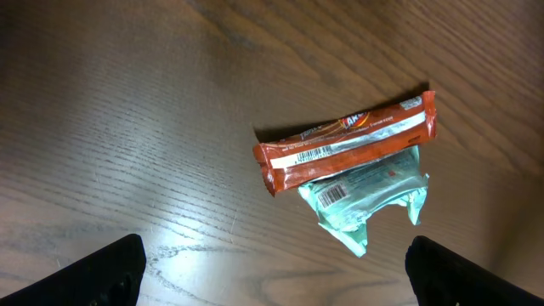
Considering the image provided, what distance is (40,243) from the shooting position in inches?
9.22

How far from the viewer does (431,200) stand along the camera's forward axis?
31.4cm

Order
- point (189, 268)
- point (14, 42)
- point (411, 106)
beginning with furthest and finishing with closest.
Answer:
point (189, 268) > point (411, 106) > point (14, 42)

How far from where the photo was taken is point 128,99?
0.214 meters

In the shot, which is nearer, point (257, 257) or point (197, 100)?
point (197, 100)

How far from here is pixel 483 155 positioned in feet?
1.015

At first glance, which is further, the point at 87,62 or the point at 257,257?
the point at 257,257

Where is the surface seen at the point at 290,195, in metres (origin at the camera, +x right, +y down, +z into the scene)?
(0.016, 0.041, 0.272)

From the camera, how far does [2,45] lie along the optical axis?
187mm

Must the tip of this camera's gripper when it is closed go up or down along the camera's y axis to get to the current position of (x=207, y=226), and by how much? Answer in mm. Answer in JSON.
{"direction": "down", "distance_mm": 36}

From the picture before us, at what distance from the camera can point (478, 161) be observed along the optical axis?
31.1cm

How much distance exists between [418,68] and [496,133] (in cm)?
13.4

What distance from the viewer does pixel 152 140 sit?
0.747ft

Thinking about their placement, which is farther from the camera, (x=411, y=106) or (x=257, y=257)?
(x=257, y=257)

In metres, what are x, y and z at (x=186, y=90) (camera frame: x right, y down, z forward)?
(-0.070, -0.051, 0.221)

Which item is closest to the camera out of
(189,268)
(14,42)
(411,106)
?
(14,42)

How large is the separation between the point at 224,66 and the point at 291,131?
8.0 cm

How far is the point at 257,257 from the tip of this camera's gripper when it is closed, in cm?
20.6

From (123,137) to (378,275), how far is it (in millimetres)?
317

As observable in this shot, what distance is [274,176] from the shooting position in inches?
9.39

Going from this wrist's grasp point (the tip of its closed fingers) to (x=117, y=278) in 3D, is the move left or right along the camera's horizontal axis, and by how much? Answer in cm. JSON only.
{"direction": "left", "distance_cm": 4.7}

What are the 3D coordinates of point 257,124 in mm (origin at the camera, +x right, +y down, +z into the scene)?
(-14, -26, 242)

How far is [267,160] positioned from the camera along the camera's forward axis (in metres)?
0.233

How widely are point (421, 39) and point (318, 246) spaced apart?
22.9 cm

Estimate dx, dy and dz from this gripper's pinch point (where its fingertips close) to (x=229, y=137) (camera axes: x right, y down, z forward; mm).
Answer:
(-38, -48, 145)

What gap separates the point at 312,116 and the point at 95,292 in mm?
208

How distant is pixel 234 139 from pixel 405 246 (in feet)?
0.805
